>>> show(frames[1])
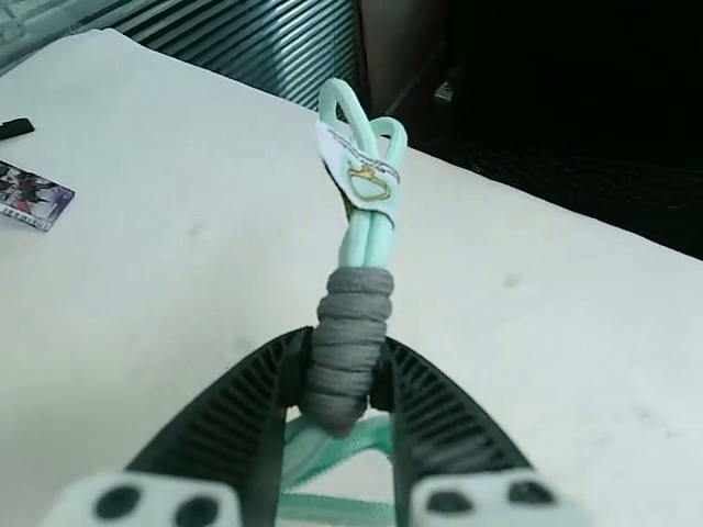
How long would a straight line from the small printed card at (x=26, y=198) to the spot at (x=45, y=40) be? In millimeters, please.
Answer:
About 287 mm
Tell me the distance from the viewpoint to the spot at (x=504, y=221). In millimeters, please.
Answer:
About 425 mm
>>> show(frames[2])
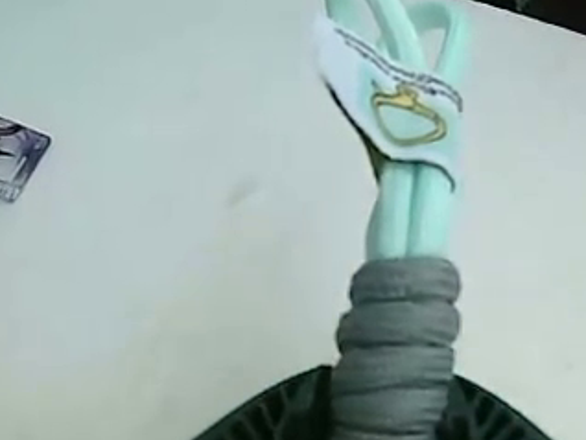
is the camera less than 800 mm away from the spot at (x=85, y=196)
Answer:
Yes
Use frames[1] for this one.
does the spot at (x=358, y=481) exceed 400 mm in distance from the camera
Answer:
No
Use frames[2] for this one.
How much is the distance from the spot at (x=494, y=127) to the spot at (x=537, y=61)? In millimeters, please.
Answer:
About 54 mm
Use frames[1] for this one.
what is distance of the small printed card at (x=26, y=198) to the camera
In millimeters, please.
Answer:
About 420 mm
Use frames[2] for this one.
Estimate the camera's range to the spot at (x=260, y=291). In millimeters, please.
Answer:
About 410 mm
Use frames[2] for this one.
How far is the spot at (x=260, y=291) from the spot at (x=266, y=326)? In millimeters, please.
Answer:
About 20 mm
